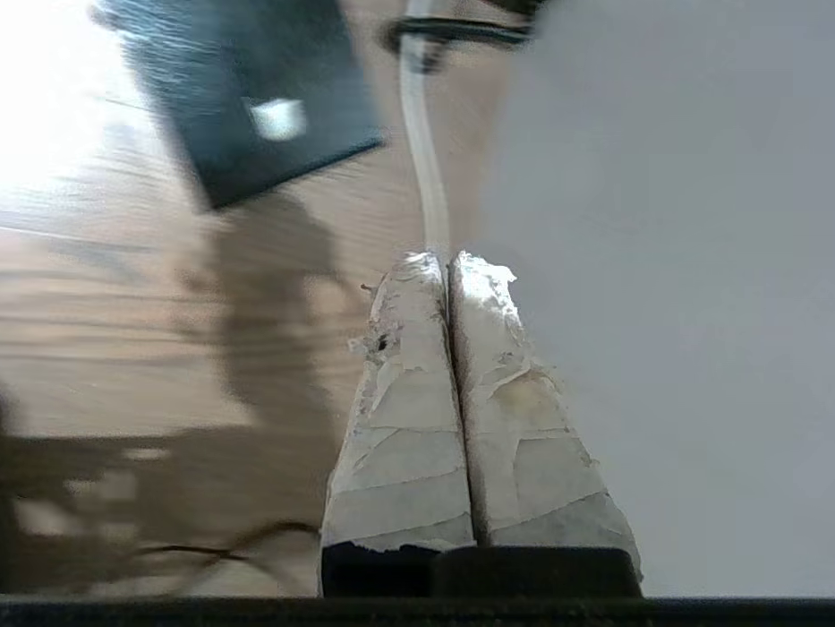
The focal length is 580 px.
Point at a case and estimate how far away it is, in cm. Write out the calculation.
Location: (250, 81)
Edge pixels: (152, 102), (346, 23)
Size in the image = √((346 − 152)² + (102 − 23)²) = 209 px
True size ≈ 15.9 cm
Distance = focal length × true size / size in the image = 580 × 15.9 / 209 = 44.1 cm
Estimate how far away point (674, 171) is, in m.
0.470
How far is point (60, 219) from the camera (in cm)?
53.1
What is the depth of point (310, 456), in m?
0.719
